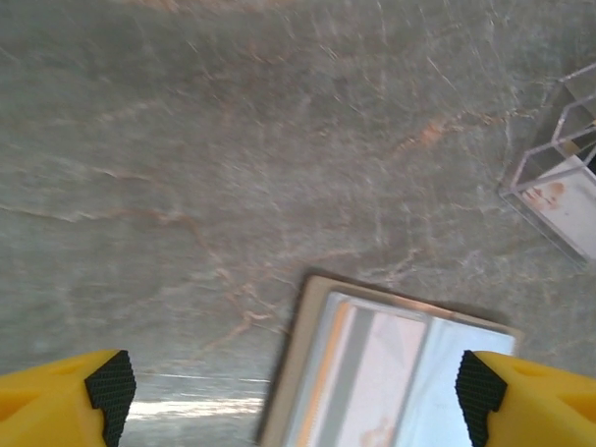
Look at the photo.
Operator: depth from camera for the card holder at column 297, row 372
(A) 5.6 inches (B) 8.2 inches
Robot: B
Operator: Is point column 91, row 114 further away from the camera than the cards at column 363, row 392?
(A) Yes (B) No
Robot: B
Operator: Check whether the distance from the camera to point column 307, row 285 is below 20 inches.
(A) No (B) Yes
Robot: B
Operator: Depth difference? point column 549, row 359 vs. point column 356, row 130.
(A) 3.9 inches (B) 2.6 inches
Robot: B
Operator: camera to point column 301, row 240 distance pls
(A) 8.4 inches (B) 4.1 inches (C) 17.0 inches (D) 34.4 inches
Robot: A
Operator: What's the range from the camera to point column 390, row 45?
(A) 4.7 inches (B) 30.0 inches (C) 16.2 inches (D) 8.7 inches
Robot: D
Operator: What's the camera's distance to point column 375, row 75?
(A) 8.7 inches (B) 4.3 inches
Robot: A
